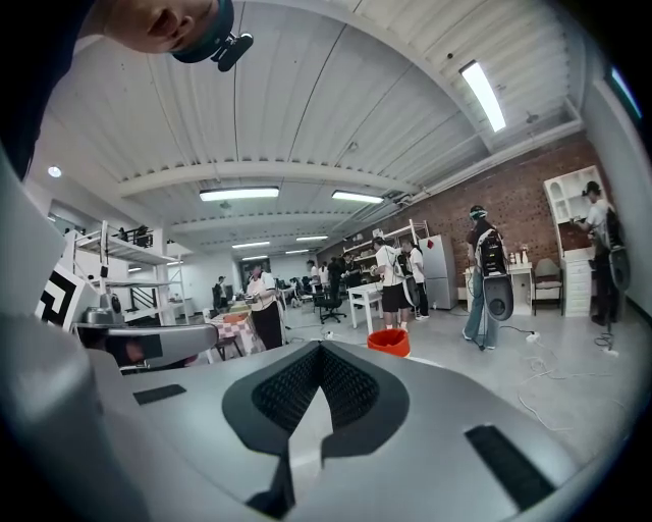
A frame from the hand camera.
From this vantage point, how far off is pixel 320,230? Answer in a sentence.
From the viewpoint of this photo, pixel 320,230 is 529 centimetres away.
nearer the camera? pixel 296,236 or the container at pixel 387,342
Answer in a sentence.
Between pixel 296,236 and the container at pixel 387,342, the one more in the foreground is the container at pixel 387,342.
I want to know how far pixel 399,214 is from the camera. Answer in a sentence.
Seen from the camera, pixel 399,214 lies at a depth of 377 centimetres.
How far is pixel 358,323 from where the picture was taken? Answer in a sentence.
Pixel 358,323 lies at roughly 290 centimetres from the camera.
Of pixel 451,163 and pixel 208,171, is the latter farther from the camera?
No.
What distance separates pixel 185,220 from the camera? Answer in a sentence.
From where the picture was taken, pixel 185,220 is about 266 centimetres away.
If you stretched a string from the container at pixel 387,342 straight to pixel 451,163, how long would it be? Answer in a sentence.
The distance separating the container at pixel 387,342 and pixel 451,163 is roughly 349 centimetres.
